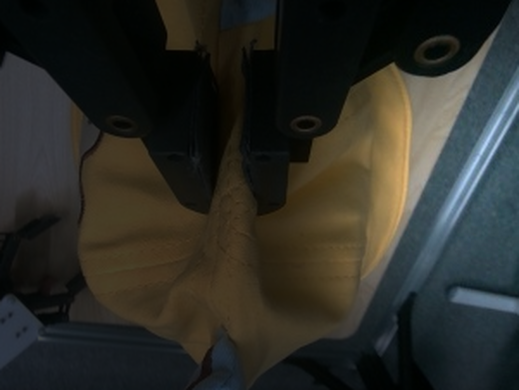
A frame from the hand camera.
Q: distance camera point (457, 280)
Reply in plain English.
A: Relative to the camera, point (457, 280) sits at a depth of 1.46m.
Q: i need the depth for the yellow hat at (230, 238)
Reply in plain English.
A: The picture puts the yellow hat at (230, 238) at a depth of 0.09m.
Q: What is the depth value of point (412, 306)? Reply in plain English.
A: The estimated depth of point (412, 306) from the camera is 1.43m.
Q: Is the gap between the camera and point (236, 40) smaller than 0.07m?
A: No.
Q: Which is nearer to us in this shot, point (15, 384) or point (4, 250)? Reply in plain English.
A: The nearer to the camera, of point (15, 384) and point (4, 250), is point (4, 250).
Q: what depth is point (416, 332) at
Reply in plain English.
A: The estimated depth of point (416, 332) from the camera is 1.56m.
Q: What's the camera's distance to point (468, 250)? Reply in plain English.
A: The camera's distance to point (468, 250) comes out to 1.40m.
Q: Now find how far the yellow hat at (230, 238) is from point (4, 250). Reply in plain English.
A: The segment joining point (4, 250) and the yellow hat at (230, 238) has a length of 0.41m.
